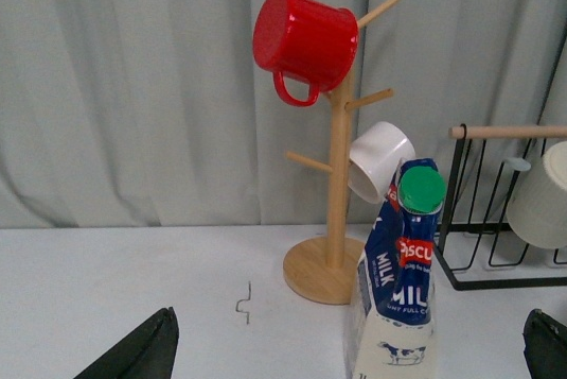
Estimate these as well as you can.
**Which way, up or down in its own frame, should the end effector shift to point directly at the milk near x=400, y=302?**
down

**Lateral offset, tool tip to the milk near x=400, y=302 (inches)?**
right 2.3 inches

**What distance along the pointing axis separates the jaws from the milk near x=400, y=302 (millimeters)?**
about 149 millimeters

